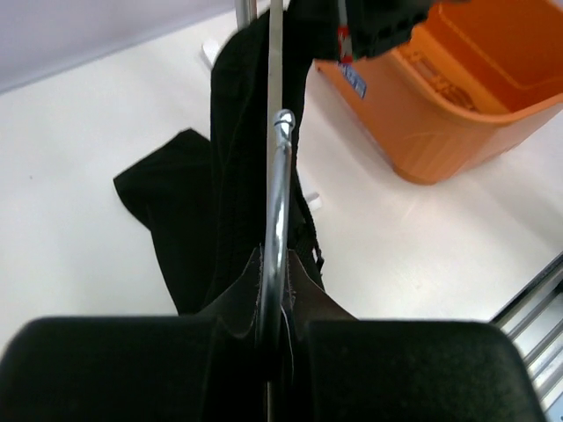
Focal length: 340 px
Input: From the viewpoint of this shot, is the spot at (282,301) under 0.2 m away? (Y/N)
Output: Y
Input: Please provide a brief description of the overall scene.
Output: A dark piece of fabric is partly raised above a white surface, with some of it still lying flat. An orange container stands at the upper right, and black gripper parts with a shiny metallic rod occupy the foreground.
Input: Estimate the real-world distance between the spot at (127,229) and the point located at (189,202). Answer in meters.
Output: 0.089
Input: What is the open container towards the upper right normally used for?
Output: It is normally used for holding or storing items.
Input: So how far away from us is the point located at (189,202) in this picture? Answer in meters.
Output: 0.463
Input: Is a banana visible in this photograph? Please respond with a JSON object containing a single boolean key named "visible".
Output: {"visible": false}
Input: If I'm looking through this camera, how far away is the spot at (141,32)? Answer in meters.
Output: 0.631
